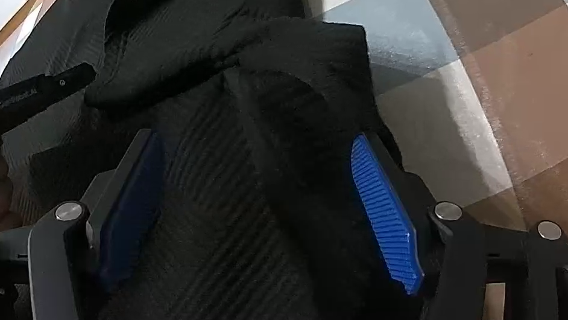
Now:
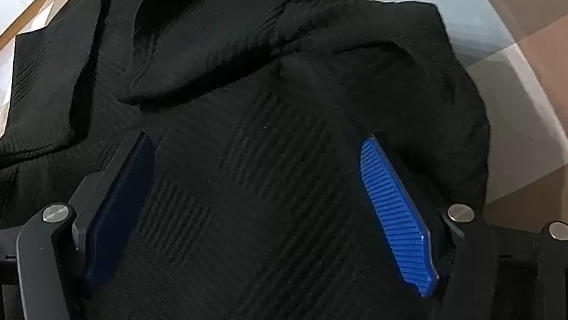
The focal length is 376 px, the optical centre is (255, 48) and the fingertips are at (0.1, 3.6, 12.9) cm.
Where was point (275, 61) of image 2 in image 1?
[219, 73]
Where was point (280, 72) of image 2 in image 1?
[224, 84]
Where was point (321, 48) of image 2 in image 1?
[255, 64]
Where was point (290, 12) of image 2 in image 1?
[234, 25]
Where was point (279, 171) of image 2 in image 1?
[215, 180]
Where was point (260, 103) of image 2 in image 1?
[202, 115]
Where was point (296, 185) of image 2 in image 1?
[229, 195]
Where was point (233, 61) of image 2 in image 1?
[182, 72]
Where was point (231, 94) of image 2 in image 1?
[179, 104]
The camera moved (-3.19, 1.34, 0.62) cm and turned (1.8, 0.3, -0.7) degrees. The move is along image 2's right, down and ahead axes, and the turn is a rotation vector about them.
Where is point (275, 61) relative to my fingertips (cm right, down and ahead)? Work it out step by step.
In image 1: (219, 73)
Lens distortion: small
Corrected for the turn = (219, 73) rotated by (-1.8, -0.3, 0.7) degrees = (217, 84)
Shift in x = 217 - 275 = -58 px
Pixels from centre = 217 - 255 = -38 px
Depth = (focal length × move right - pixels from centre × move ahead) / shift = (376 × (-3.19) - (-38) × 0.62) / (-58) = (-1199.44 - (-23.56)) / (-58) = -1175.88 / (-58) = 20.3 cm
Right of the camera = (x - centre x) × depth / focal length = (275 - 255) × 20.3 / 376 = 1.1 cm
Down from the camera = (y - centre y) × depth / focal length = (61 - 48) × 20.3 / 376 = 0.7 cm
From the fingertips = (right, down, depth) - fingertips = (1.1, 0.7, 20.3) - (0.1, 3.6, 12.9) = (1.0, -2.9, 7.4) cm
Between the fingers? no
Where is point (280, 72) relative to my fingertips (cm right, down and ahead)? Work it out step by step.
In image 1: (224, 84)
Lens distortion: small
Corrected for the turn = (224, 84) rotated by (-1.8, -0.3, 0.7) degrees = (221, 96)
Shift in x = 221 - 280 = -59 px
Pixels from centre = 221 - 255 = -34 px
Depth = (focal length × move right - pixels from centre × move ahead) / shift = (376 × (-3.19) - (-34) × 0.62) / (-59) = (-1199.44 - (-21.08)) / (-59) = -1178.36 / (-59) = 20.0 cm
Right of the camera = (x - centre x) × depth / focal length = (280 - 255) × 20.0 / 376 = 1.3 cm
Down from the camera = (y - centre y) × depth / focal length = (72 - 48) × 20.0 / 376 = 1.3 cm
From the fingertips = (right, down, depth) - fingertips = (1.3, 1.3, 20.0) - (0.1, 3.6, 12.9) = (1.2, -2.3, 7.1) cm
Between the fingers? no
